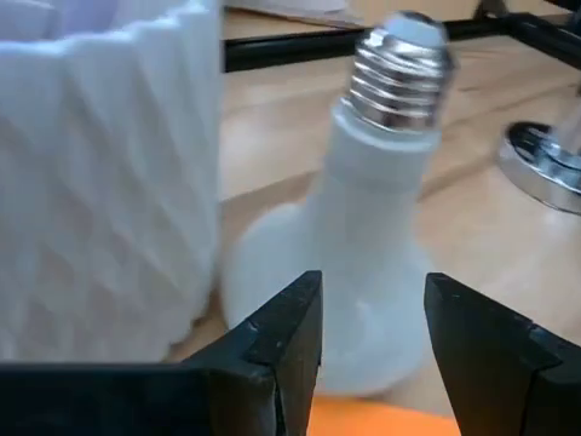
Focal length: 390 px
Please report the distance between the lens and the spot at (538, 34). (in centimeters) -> 53.9 centimeters.
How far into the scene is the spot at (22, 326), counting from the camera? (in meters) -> 0.106 meters.
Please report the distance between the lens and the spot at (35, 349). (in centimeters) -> 11.2 centimeters.
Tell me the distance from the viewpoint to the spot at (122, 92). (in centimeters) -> 9.3 centimeters.
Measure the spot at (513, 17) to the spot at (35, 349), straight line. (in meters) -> 0.704 meters.
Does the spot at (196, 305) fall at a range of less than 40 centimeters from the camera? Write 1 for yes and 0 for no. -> 1
